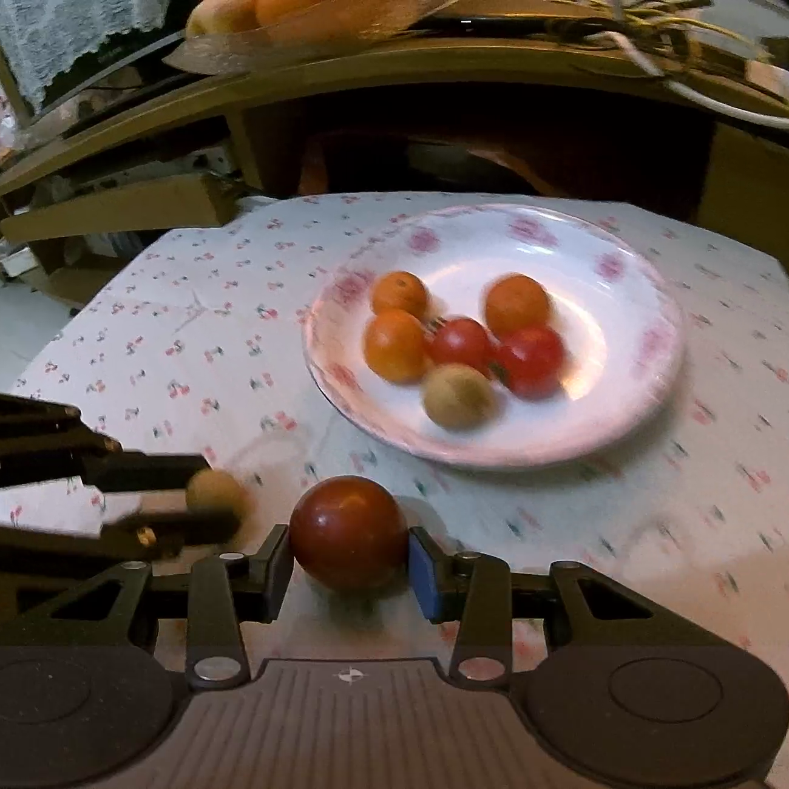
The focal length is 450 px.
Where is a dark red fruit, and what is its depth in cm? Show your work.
Location: (348, 531)
Endpoints: (289, 534), (408, 534)
Span in pixels = 408 − 289 = 119 px
Actual span ≈ 3.7 cm
Depth = focal length × actual span ÷ span in pixels = 450 × 3.7 ÷ 119 = 14.0 cm
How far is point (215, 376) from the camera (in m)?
0.262
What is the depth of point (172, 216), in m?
0.408
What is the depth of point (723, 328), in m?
0.190
